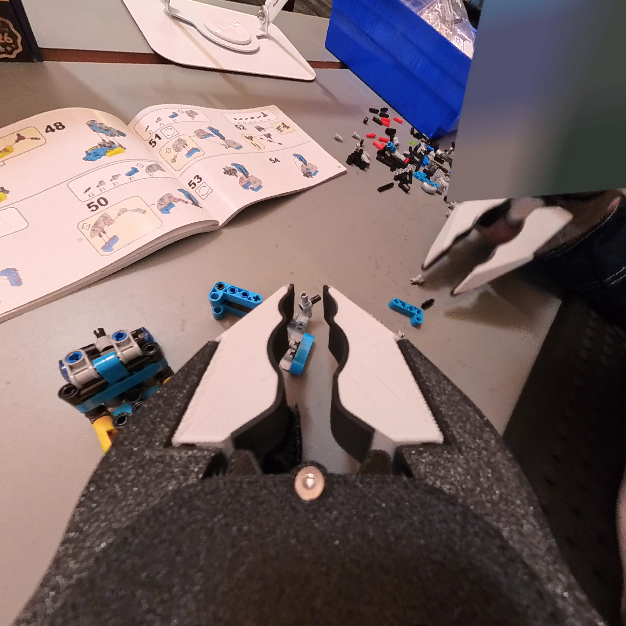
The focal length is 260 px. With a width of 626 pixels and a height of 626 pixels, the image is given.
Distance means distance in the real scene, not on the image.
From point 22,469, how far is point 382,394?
0.540ft

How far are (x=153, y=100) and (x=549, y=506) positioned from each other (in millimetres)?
470

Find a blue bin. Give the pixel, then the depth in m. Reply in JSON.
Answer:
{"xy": [399, 57], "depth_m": 0.400}

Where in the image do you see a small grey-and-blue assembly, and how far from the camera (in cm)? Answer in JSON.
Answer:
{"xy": [298, 338], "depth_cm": 19.1}

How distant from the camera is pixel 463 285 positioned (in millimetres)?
229

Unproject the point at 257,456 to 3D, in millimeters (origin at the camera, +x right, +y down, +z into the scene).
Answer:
(-16, 41, 76)

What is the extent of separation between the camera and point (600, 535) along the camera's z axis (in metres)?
0.18

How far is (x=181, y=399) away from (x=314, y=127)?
14.76 inches

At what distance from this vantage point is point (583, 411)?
22.8 cm

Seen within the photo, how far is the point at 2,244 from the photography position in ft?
0.50

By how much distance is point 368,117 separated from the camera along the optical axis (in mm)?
402

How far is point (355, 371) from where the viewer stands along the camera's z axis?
3.22 inches

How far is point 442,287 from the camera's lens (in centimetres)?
27.5

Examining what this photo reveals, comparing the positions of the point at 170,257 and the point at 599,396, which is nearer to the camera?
the point at 170,257

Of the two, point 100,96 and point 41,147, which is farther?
point 100,96

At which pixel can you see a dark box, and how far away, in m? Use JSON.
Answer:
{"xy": [13, 30], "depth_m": 0.209}

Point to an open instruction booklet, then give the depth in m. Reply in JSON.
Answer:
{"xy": [135, 189], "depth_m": 0.184}

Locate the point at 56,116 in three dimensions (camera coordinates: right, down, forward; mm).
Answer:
(-183, -140, 187)

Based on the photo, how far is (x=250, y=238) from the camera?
0.22 meters

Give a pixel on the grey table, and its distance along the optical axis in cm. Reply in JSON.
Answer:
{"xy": [338, 236], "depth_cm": 25.9}

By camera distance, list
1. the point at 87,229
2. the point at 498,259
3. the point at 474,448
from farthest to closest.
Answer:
the point at 498,259 → the point at 87,229 → the point at 474,448

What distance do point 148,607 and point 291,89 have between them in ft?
1.57
